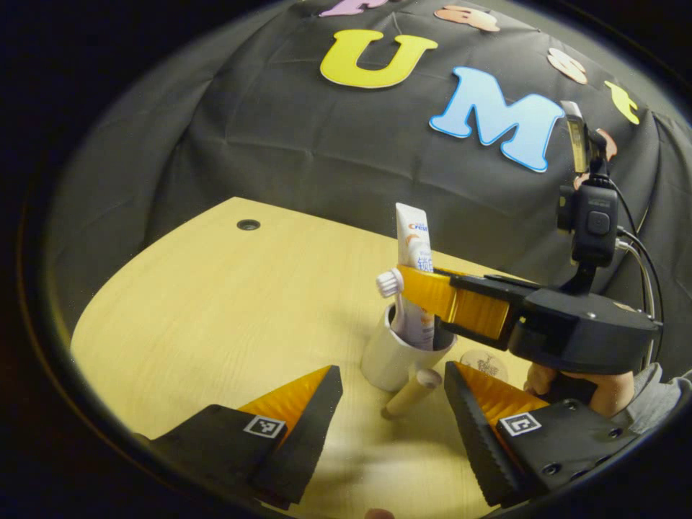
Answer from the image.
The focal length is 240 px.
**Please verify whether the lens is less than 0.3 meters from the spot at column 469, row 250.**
no

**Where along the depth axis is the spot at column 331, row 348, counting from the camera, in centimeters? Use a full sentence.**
In this image, the depth of the spot at column 331, row 348 is roughly 29.1 centimeters.

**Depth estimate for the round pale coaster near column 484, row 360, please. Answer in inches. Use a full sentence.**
Looking through the camera, the round pale coaster near column 484, row 360 is about 12.2 inches away.

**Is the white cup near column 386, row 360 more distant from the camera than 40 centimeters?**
no

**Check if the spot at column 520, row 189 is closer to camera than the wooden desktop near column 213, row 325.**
no

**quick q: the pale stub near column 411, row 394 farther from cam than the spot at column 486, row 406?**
yes

